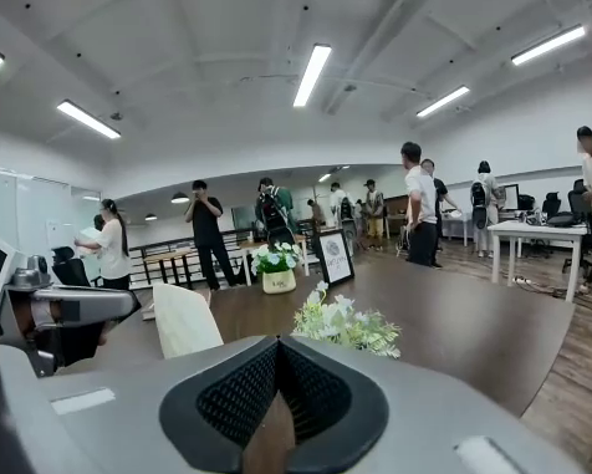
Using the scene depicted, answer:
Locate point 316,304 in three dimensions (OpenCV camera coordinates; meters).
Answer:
(0.037, 0.117, 0.317)

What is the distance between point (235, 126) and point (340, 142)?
230.9cm

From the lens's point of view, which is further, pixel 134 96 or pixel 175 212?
pixel 175 212

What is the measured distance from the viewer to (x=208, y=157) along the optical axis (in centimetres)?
335.4

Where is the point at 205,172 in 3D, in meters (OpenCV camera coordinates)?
(-1.780, -1.306, 3.388)

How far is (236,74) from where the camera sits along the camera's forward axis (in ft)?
8.281

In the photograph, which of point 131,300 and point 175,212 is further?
point 175,212

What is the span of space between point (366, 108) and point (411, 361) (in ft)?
16.311

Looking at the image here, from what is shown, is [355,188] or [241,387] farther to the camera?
[355,188]

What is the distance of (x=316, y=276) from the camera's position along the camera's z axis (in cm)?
82.0

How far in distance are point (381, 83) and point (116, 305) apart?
405.8 cm

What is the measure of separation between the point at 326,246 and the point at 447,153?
5.173 m

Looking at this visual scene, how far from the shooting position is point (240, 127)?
11.212ft

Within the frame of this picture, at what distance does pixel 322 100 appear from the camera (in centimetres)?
348.8

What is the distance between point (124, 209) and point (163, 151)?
7.018 feet

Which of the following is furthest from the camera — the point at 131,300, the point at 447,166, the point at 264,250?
the point at 447,166

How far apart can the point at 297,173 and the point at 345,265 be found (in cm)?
453.0

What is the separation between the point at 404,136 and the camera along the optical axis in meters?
4.362

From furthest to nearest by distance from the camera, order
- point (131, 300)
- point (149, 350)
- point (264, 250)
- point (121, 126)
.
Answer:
point (121, 126)
point (264, 250)
point (149, 350)
point (131, 300)

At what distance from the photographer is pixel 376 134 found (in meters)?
4.190

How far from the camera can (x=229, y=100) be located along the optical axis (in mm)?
3069

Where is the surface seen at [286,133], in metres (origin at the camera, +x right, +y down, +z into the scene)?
(-0.171, -2.184, 3.683)

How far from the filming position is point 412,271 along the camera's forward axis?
0.683 metres
